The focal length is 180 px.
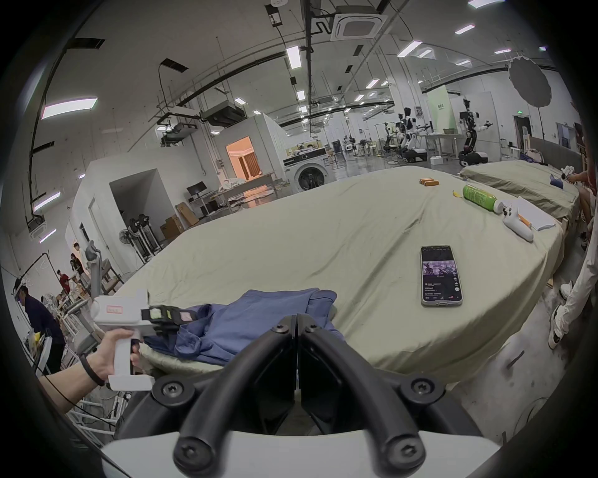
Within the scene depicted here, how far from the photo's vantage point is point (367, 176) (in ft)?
3.52

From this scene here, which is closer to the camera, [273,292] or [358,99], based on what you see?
[273,292]

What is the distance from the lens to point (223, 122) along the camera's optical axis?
5.39 metres

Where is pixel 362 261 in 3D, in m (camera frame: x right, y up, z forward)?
(0.140, -0.049, 0.377)

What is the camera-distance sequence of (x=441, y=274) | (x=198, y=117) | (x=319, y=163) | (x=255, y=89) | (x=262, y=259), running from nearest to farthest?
(x=441, y=274), (x=262, y=259), (x=319, y=163), (x=198, y=117), (x=255, y=89)

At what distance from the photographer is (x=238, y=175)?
7.13 m

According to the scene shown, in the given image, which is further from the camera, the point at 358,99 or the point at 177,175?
the point at 358,99

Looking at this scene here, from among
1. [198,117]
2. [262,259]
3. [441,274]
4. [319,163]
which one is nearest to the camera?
[441,274]

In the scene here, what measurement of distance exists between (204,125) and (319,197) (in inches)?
296.32

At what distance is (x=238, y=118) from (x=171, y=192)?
12.496 ft

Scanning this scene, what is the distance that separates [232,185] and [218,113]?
453.2cm

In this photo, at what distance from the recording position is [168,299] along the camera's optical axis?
0.47m

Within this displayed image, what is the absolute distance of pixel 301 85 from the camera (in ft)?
22.09

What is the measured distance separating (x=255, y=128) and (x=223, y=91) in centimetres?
325.5

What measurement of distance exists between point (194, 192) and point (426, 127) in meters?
7.68

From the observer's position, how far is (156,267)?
2.626 ft

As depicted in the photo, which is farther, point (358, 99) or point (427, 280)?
point (358, 99)

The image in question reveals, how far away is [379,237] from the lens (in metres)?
0.43

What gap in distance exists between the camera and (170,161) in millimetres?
4801

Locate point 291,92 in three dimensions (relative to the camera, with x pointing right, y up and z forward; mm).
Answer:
(-381, 7367, 6905)

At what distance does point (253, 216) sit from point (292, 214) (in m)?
0.33

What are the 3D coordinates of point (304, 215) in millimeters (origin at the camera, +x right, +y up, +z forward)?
(21, 102, 756)

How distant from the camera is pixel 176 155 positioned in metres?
5.10
